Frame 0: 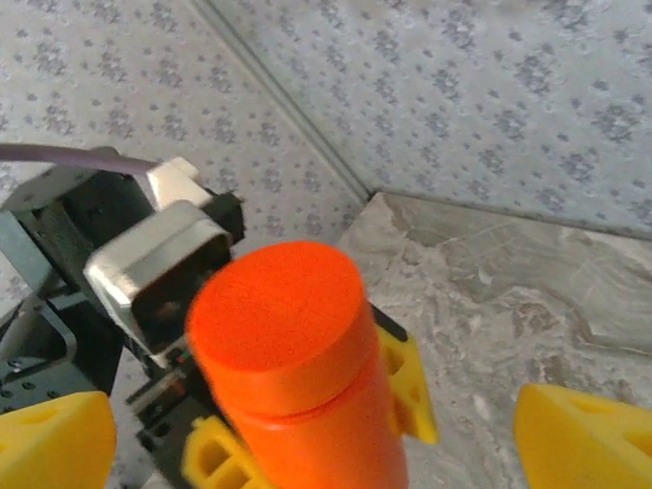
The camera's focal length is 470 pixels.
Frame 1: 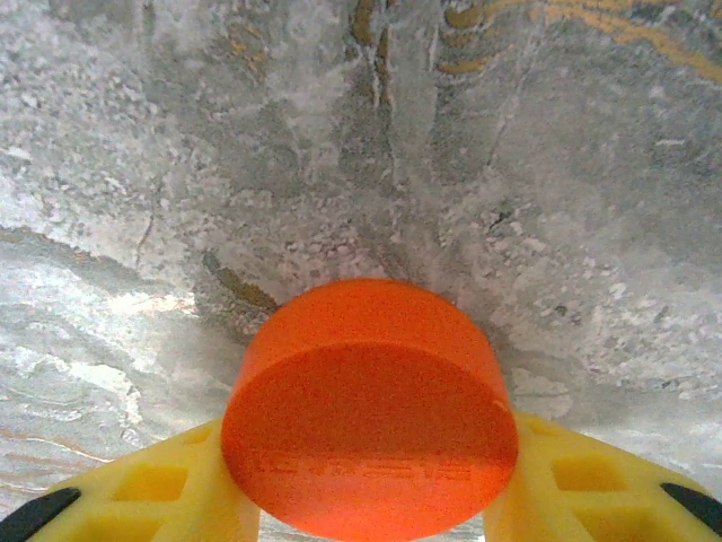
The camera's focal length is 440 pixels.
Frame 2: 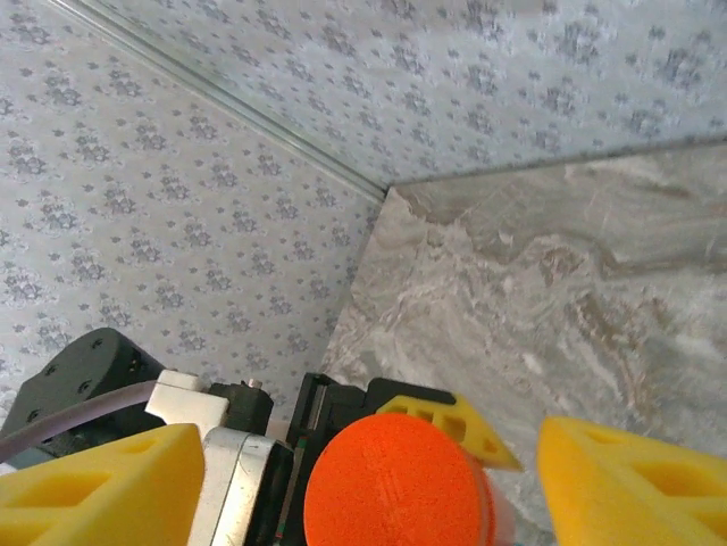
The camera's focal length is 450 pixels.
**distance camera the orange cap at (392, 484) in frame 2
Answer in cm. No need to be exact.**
about 12 centimeters

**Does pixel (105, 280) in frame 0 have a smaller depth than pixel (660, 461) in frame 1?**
no

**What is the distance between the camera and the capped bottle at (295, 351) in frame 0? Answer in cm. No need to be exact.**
about 12 centimeters

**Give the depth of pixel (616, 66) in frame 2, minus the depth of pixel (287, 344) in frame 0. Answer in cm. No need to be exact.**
28 centimeters

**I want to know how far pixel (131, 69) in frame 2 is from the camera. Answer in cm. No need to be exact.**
about 70 centimeters

